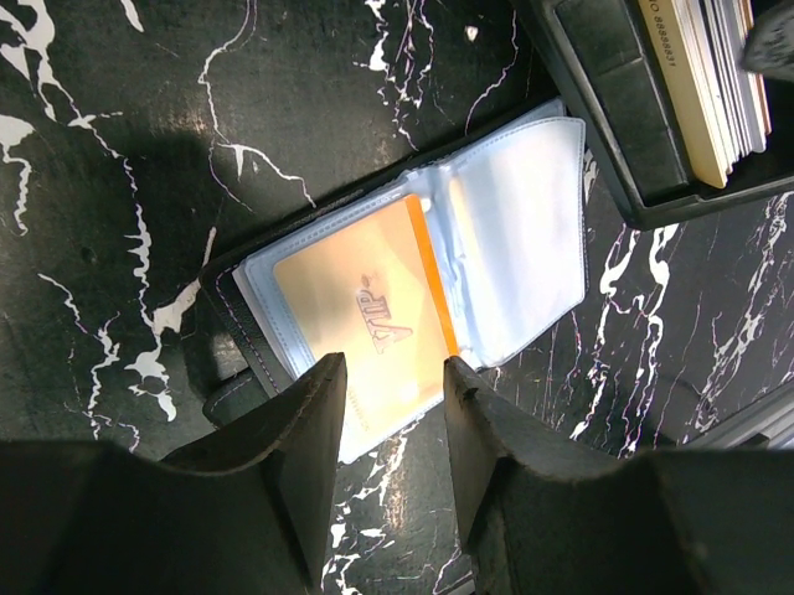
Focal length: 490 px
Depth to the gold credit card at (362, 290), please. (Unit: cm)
16.3cm.
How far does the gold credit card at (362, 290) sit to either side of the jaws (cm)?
1.0cm left.
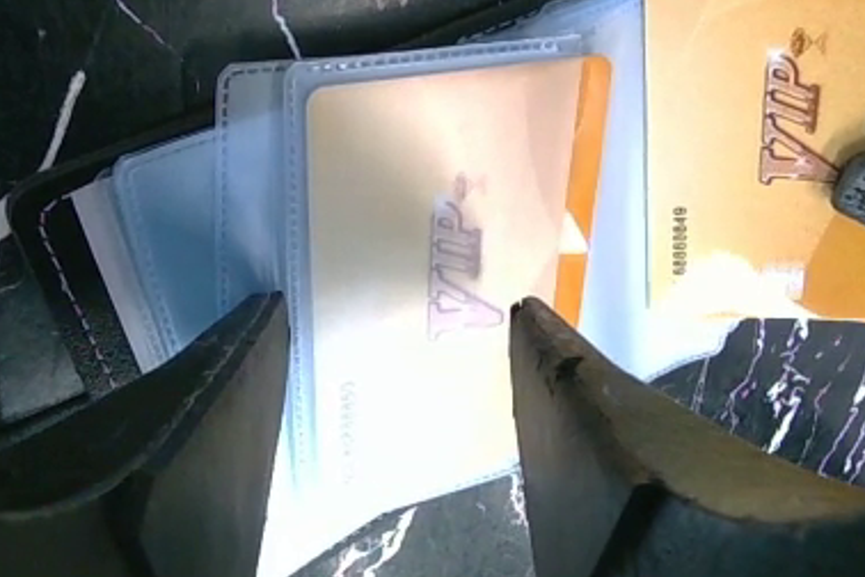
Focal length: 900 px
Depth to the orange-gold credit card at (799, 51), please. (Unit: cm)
16.0cm.
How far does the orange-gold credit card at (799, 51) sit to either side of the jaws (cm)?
7.3cm right.
